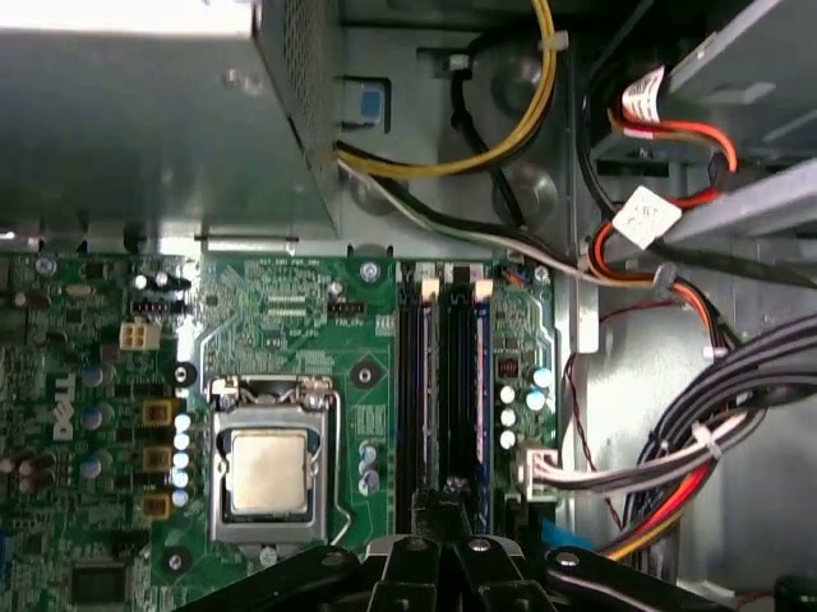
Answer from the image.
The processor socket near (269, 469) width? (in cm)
3.2 centimetres.
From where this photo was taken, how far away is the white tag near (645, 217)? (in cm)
14.6 centimetres.
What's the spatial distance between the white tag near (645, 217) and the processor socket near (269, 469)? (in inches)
6.4 inches.
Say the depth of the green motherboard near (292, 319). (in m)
0.210 metres.
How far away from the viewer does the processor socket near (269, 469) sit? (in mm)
200 millimetres.
